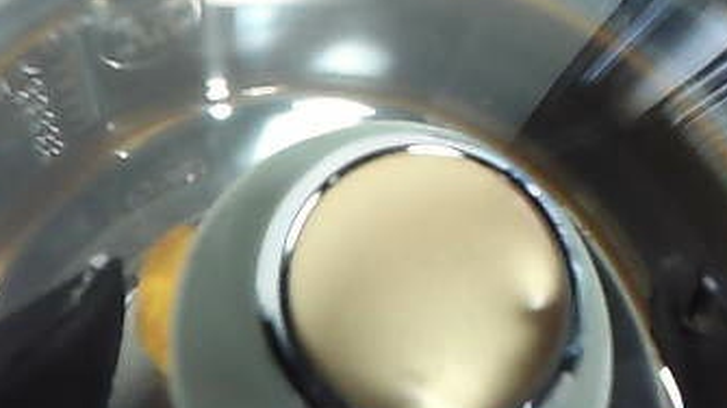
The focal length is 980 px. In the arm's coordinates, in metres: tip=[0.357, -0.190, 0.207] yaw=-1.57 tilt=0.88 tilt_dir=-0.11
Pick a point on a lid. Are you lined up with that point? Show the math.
Lid: at (50, 96)
Where the gripper would land if it went straight down: (389, 291)
Gap right in the picture ~ -0.068 m
Gap up in the picture ~ 0.069 m
Picture right, in the arm's axes = (cos(yaw), sin(yaw)) = (cos(-1.57), sin(-1.57)) = (0.001, -1.000)
Picture up, in the arm's axes = (-sin(yaw), cos(yaw)) = (1.000, 0.001)
Move = gap right * picture right + gap up * picture up = -0.068 * (0.001, -1.000) + 0.069 * (1.000, 0.001) = (0.069, 0.068) m
Goal = tip + move = (0.357, -0.190) + (0.069, 0.068) = (0.426, -0.122) m
Distance to move = sqrt(0.069**2 + 0.068**2) = 0.097 m
Lined up (within 0.02 m)? 0.097 >= 0.02, so no
